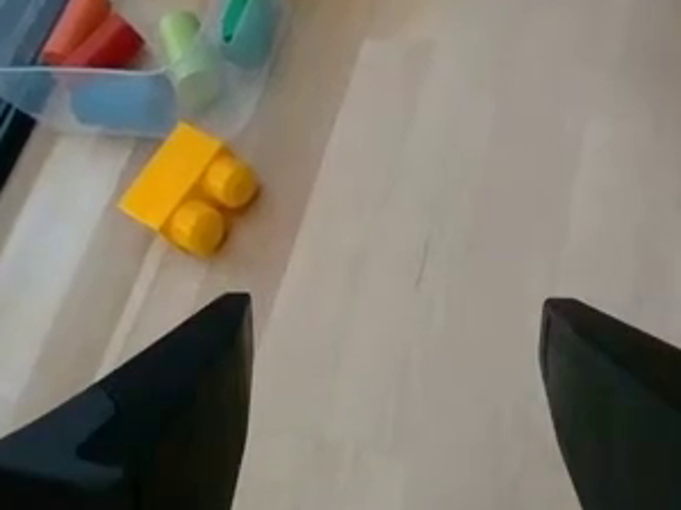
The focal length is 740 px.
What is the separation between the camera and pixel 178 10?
0.520 metres

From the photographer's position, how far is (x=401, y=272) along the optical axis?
1.241ft

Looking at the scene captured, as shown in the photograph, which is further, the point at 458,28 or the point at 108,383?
the point at 458,28

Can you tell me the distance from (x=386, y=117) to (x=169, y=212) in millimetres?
134

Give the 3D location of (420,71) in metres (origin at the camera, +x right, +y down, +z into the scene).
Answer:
(0.046, -0.108, 0.428)

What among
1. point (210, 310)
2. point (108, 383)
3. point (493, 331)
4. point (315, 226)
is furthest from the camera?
point (315, 226)

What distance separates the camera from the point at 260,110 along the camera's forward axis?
45.8cm

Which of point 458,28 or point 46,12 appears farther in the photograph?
point 46,12

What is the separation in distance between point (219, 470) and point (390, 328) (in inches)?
11.10

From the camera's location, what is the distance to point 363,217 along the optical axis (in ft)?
1.308

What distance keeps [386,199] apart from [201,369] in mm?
325

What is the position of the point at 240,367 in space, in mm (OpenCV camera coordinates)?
(-13, 14, 95)

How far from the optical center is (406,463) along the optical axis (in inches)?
13.29

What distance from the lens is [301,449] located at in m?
0.356

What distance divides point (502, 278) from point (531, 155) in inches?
2.75

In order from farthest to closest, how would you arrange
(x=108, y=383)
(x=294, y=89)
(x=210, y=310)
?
(x=294, y=89), (x=210, y=310), (x=108, y=383)

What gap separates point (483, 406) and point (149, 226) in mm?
203

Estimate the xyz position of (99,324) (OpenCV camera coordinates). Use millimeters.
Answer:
(-141, 40, 428)

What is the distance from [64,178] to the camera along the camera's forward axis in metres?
0.490

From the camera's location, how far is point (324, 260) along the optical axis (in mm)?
396

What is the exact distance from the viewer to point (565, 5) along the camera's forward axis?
0.415 m

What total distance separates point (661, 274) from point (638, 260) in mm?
11

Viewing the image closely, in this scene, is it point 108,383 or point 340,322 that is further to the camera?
point 340,322
